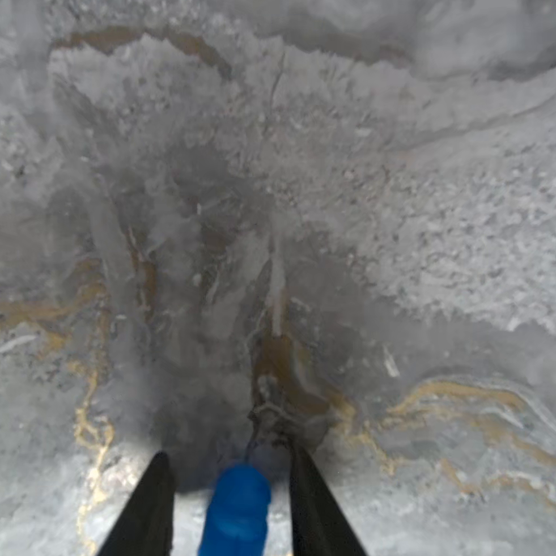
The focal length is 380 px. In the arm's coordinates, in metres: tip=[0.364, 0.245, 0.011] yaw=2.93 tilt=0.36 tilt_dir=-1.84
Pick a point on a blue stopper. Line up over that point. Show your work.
Blue stopper: at (233, 524)
Where the gripper would land: (238, 474)
Gap right in the image ≈ -0.001 m
Gap up in the image ≈ -0.003 m
Image right, in the arm's axes = (cos(yaw), sin(yaw)) = (cos(2.93), sin(2.93)) = (-0.978, 0.210)
Image up, in the arm's axes = (-sin(yaw), cos(yaw)) = (-0.210, -0.978)
Move = gap right × image right + gap up × image up = -0.001 × (-0.978, 0.210) + (-0.003) × (-0.210, -0.978) = (0.002, 0.003) m
Target = tip + move = (0.364, 0.245) + (0.002, 0.003) = (0.366, 0.248) m
Distance to move = √(0.002² + 0.003²) = 0.004 m
Already lined up (within 0.02 m)? 0.004 < 0.02, so yes
